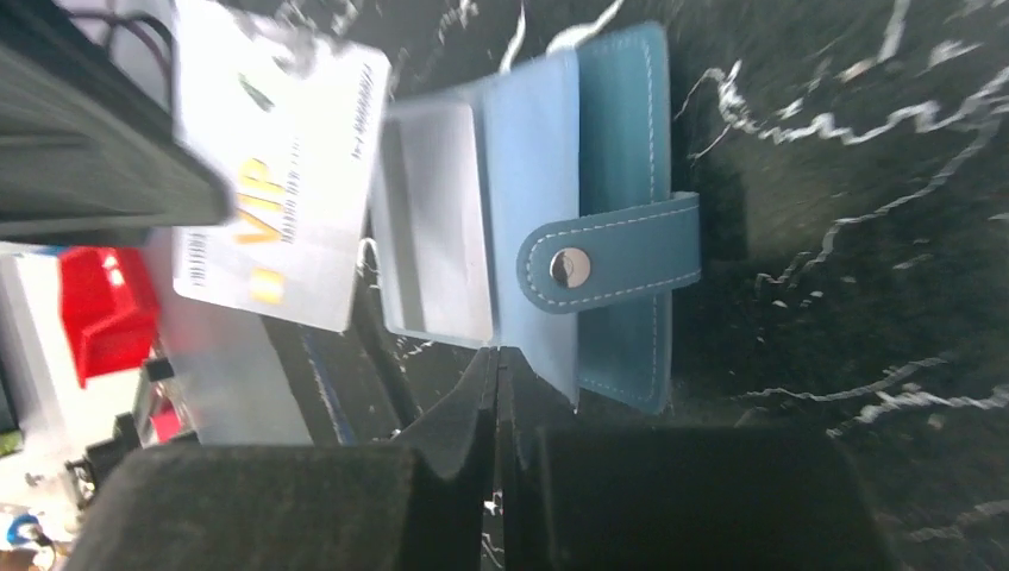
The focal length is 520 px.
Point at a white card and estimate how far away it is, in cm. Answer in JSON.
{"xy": [279, 88], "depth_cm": 13.5}
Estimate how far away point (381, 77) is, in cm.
13.5
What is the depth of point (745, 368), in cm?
14.5
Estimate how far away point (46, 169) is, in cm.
13.7
